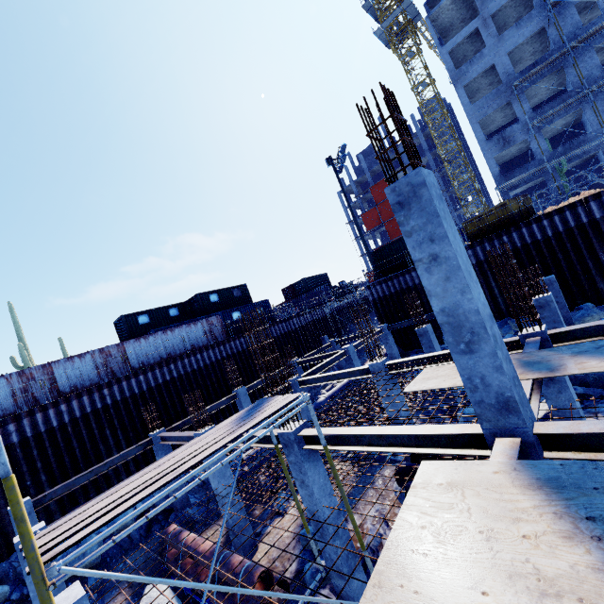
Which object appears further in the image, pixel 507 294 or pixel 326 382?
pixel 326 382

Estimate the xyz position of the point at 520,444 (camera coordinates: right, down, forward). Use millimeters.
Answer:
(3012, 1958, 4164)

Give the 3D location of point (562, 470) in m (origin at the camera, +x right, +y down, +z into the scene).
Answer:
(2.95, 1.91, 3.43)

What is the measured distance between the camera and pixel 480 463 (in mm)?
4039

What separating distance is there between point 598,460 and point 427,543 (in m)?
2.64

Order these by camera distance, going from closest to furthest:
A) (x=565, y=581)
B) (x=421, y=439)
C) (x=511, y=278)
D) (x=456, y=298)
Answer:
(x=565, y=581)
(x=456, y=298)
(x=421, y=439)
(x=511, y=278)

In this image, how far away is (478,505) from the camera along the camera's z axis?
11.1ft

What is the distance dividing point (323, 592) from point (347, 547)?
1.51 meters

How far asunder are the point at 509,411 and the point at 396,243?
2130cm

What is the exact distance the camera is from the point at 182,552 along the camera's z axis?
11172 mm

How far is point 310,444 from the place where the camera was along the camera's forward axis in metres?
7.62

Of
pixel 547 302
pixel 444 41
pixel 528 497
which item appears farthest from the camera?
pixel 444 41

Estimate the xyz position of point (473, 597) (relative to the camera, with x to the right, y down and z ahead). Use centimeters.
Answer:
(142, 245, 250)

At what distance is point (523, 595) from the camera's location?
7.84 ft

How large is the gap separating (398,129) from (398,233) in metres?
59.9

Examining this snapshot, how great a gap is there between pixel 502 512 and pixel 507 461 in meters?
0.92

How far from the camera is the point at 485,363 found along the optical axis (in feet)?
14.4

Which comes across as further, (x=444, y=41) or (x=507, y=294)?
(x=444, y=41)

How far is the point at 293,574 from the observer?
9.20 m

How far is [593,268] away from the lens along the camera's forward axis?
634 inches

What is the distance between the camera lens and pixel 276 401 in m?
6.02

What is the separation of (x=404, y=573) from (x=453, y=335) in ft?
9.84

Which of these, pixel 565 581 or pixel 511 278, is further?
pixel 511 278
